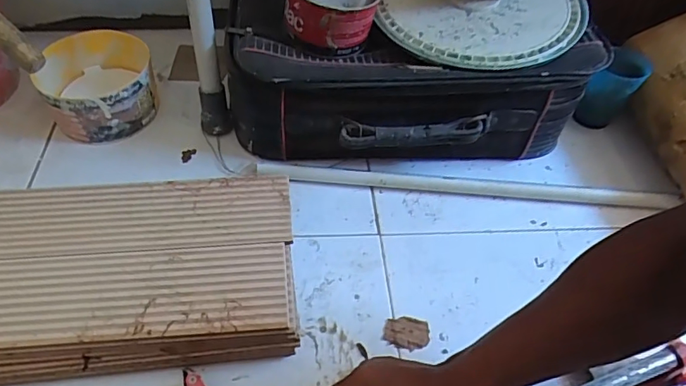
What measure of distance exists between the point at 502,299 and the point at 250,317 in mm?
320

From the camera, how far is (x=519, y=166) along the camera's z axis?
0.791 m

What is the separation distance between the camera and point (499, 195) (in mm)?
736

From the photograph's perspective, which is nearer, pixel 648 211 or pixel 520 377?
pixel 520 377

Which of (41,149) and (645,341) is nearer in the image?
(645,341)

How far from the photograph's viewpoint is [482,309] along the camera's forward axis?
24.85 inches

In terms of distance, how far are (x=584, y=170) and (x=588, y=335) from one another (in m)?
0.390

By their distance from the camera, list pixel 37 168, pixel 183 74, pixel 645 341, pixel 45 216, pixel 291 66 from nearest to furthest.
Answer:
pixel 645 341, pixel 45 216, pixel 291 66, pixel 37 168, pixel 183 74

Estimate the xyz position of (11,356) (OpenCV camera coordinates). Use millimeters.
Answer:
(-330, 163, 478)

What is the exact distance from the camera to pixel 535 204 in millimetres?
740

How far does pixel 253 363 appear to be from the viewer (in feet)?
1.830

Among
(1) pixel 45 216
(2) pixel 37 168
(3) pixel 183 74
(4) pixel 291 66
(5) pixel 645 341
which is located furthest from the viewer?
(3) pixel 183 74

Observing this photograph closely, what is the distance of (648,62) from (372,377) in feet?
2.169

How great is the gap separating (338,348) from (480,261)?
0.735ft

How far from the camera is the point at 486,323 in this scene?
0.622 m

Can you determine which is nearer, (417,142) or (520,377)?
(520,377)

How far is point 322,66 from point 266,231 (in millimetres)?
243

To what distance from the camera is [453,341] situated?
1.969 feet

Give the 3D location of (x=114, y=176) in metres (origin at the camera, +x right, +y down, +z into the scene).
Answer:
(-0.343, -0.025, 0.719)

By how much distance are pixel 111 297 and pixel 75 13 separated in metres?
0.642

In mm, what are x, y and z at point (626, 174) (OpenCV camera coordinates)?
(411, -29, 762)

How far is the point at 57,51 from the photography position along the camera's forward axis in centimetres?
75.8

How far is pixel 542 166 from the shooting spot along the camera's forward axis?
2.598 ft
